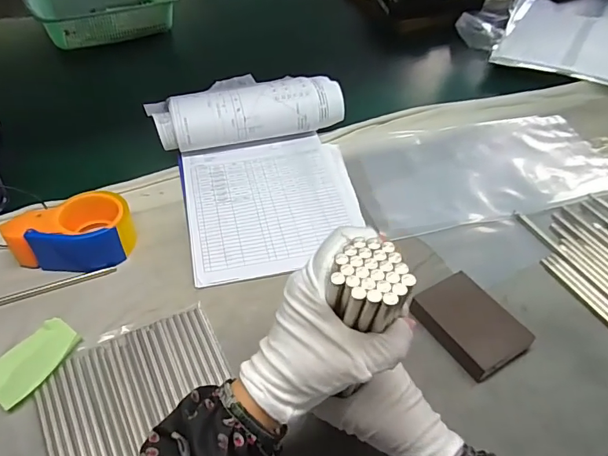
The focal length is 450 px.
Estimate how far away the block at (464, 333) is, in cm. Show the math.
Endpoints: (434, 284), (509, 363)
True span ≈ 11.0 cm
Apparent span = sqrt((509 - 434)^2 + (363 - 284)^2) = 109 px
Distance from the camera = focal length * true span / apparent span = 450 * 11.0 / 109 = 45.4 cm
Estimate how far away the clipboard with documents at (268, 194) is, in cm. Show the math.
Endpoints: (238, 76), (293, 271)
True span ≈ 26.6 cm
Apparent span = sqrt((293 - 238)^2 + (271 - 76)^2) = 203 px
Distance from the camera = focal length * true span / apparent span = 450 * 26.6 / 203 = 59.0 cm
